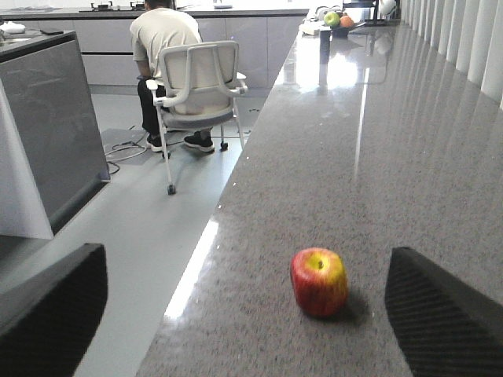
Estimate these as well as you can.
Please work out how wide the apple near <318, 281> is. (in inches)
roughly 2.4 inches
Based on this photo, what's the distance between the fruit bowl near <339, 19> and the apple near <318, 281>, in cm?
roughly 205.1 centimeters
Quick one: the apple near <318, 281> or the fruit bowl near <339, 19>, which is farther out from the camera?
the fruit bowl
